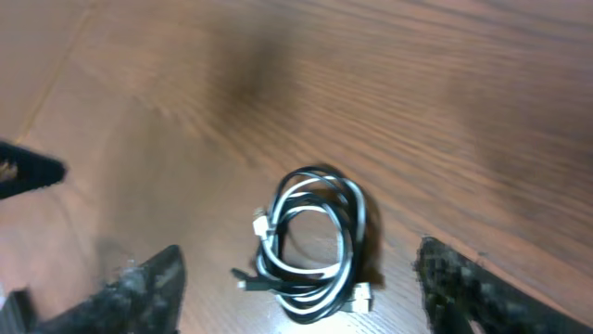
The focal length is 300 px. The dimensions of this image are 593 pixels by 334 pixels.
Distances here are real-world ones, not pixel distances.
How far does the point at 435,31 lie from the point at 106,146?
51.3 cm

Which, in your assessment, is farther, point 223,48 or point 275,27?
point 223,48

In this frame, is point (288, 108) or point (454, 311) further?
point (288, 108)

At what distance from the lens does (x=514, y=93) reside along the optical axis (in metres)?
0.227

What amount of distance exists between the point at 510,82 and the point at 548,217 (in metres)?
0.104

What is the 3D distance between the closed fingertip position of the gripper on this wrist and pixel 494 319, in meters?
0.053

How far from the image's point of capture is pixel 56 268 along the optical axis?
19.13 inches

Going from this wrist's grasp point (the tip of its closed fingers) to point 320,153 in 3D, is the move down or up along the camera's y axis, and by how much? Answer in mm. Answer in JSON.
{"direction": "up", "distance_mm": 47}

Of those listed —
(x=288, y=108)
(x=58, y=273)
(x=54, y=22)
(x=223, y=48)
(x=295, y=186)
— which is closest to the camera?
(x=295, y=186)

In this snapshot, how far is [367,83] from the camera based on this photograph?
291 millimetres

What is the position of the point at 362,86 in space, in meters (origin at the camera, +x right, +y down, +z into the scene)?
(0.067, -0.077, 0.293)

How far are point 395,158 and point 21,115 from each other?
0.866 metres

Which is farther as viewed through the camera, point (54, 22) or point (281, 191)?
point (54, 22)

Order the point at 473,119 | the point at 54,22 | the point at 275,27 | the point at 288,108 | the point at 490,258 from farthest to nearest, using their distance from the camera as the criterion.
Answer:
the point at 54,22 → the point at 275,27 → the point at 288,108 → the point at 473,119 → the point at 490,258

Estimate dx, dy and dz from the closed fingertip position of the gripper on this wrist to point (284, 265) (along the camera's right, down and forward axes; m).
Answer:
(-0.007, 0.050, 0.160)

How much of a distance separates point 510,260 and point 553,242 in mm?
27

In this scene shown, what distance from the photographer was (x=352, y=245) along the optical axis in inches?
9.09

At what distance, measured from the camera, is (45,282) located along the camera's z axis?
490 millimetres

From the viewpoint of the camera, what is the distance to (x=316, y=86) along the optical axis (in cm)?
32.1

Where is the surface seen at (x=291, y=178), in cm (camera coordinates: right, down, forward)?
(-0.2, 1.3, 30.7)

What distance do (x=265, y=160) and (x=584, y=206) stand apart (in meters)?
0.258

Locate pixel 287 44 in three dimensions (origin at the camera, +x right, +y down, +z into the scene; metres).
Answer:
(-0.007, -0.144, 0.358)

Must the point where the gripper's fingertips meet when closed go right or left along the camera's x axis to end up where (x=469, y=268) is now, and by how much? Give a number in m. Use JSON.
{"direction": "right", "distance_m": 0.046}

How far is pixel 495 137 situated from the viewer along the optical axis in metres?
0.225

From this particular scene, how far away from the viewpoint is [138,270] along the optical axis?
0.081 m

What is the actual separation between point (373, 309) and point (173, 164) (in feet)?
0.993

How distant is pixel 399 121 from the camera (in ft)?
0.871
